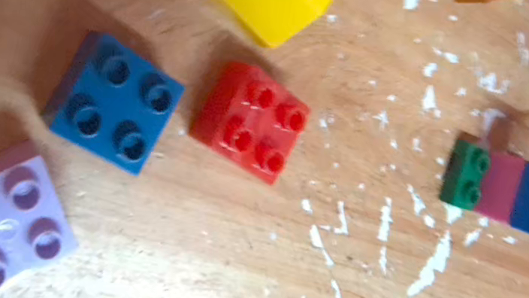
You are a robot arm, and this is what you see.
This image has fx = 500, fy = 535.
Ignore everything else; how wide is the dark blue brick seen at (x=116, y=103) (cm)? about 3.3 centimeters
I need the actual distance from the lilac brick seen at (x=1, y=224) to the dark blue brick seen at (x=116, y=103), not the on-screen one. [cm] about 4.5 centimeters
